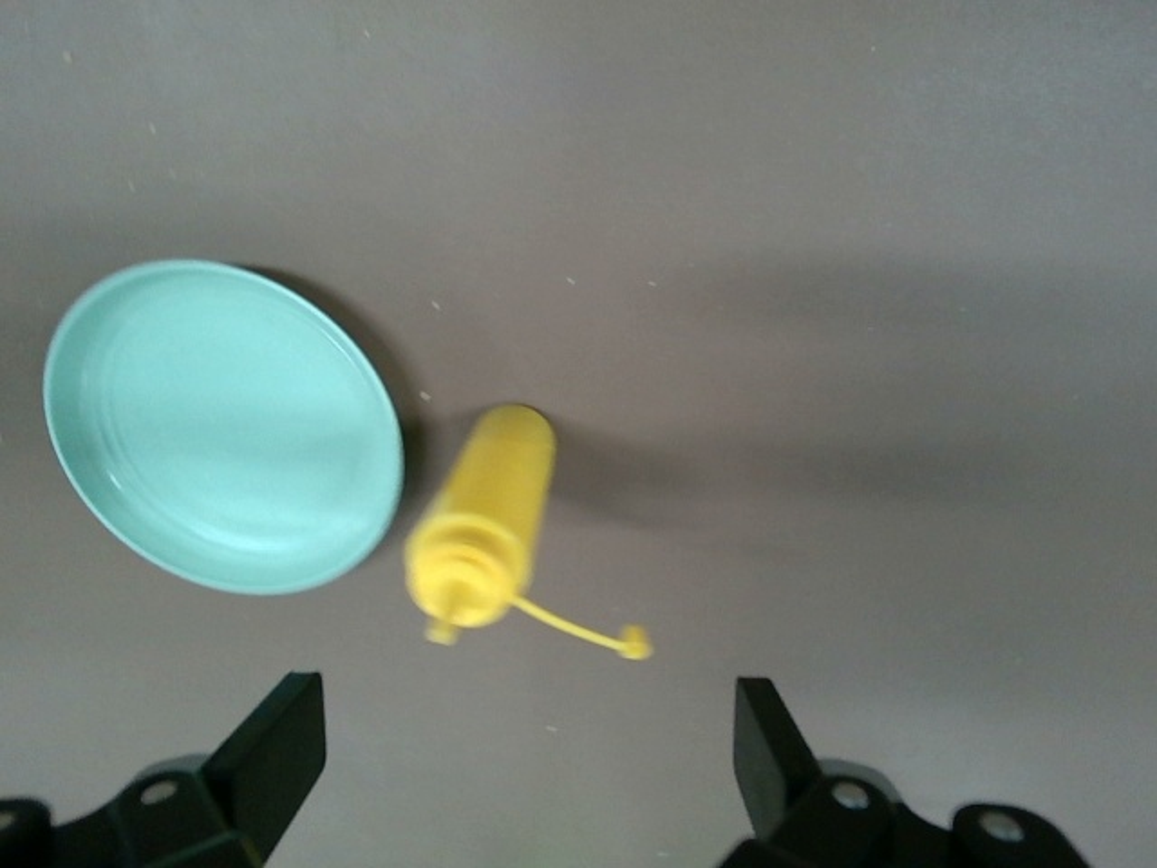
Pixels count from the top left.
Prompt: If the mint-green plate near 223,425 stays put, does the yellow squeeze bottle need a nudge closer to the camera or farther from the camera to meet it?
Response: farther

Prompt: To get the yellow squeeze bottle over to the mint-green plate near 223,425, would it have to go right or left in the image?
Response: left

Prompt: Considering only width, is the mint-green plate near 223,425 narrow enough to pass between fingers opened to 0.4 m? True or false?
Response: true

